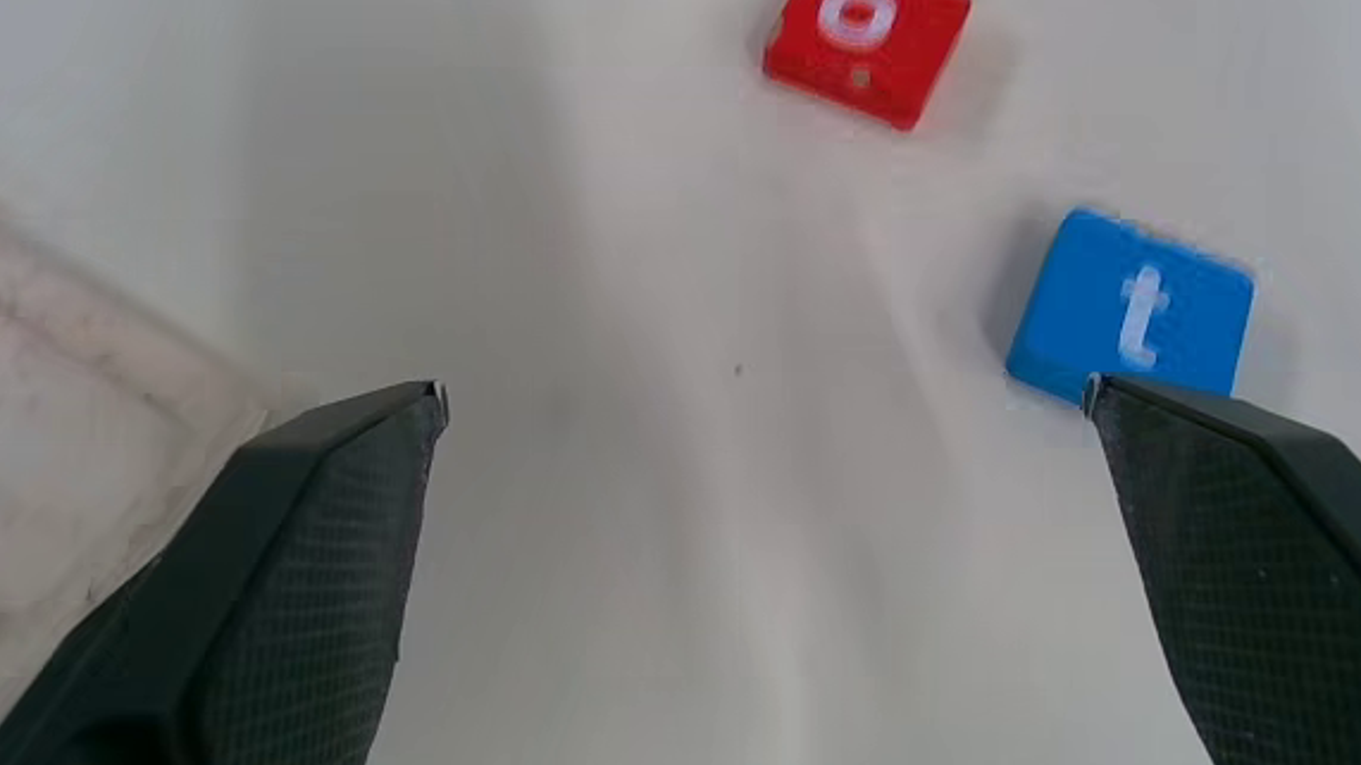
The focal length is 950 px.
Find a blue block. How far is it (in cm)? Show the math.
Location: (1138, 303)
Edges: (1036, 288), (1235, 363)
Span in pixels = sqrt((1235 - 1036)^2 + (363 - 288)^2) = 213 px
Real span: about 3.2 cm
Distance = focal length * real span / span in pixels = 950 * 3.2 / 213 = 14.3 cm
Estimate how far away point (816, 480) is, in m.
0.15
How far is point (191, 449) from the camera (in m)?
0.15
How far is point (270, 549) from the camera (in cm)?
6.5
